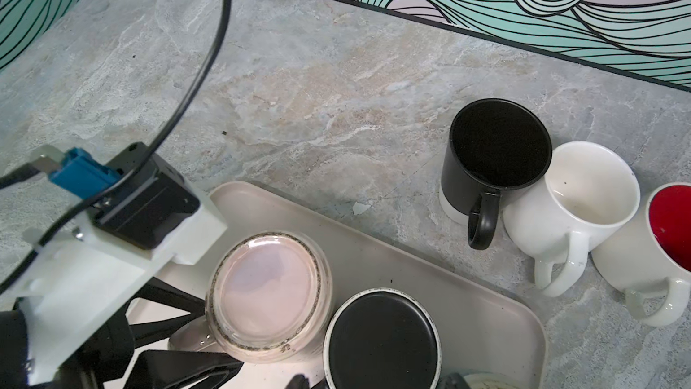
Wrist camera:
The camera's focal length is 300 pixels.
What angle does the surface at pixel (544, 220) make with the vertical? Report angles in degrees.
6

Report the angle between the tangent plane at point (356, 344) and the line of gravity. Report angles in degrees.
89

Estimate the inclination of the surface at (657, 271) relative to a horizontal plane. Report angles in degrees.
90

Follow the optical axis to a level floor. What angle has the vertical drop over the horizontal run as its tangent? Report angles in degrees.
61

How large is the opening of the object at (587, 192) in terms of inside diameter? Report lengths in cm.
7.6

